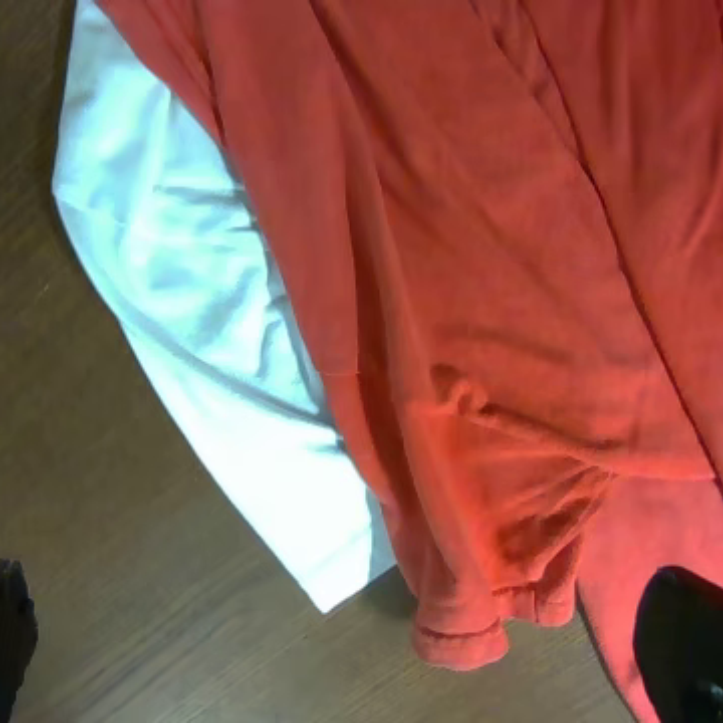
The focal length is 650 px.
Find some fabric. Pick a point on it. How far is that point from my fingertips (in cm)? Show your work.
Where the fingertips would meet: pixel (332, 598), depth ≈ 9.5 cm
Fabric: pixel (167, 242), depth ≈ 26.3 cm
Ahead = object depth - fingertip depth = 26.3 - 9.5 = 16.8 cm
Right of the fingertips ≈ -6.7 cm
Down from the fingertips ≈ -8.2 cm
Distance = √(ahead² + right² + down²) = √(16.8² + (-6.7)² + (-8.2)²) = 19.9 cm
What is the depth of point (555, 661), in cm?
31.2
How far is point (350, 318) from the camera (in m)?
0.255
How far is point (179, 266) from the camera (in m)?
0.265
